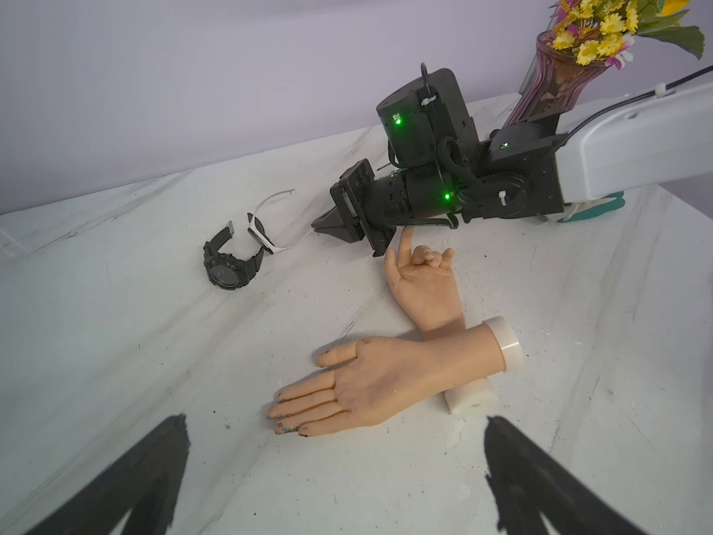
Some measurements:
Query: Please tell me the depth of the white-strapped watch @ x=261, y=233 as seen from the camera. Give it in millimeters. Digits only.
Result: 453
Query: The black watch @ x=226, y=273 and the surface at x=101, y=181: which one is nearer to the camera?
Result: black watch @ x=226, y=273
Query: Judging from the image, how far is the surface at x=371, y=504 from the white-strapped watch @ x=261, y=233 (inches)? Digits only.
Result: 13.6
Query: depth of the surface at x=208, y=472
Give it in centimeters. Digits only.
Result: 28.8
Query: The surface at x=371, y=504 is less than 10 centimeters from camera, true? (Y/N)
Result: N
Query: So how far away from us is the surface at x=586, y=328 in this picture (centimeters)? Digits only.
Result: 41.5
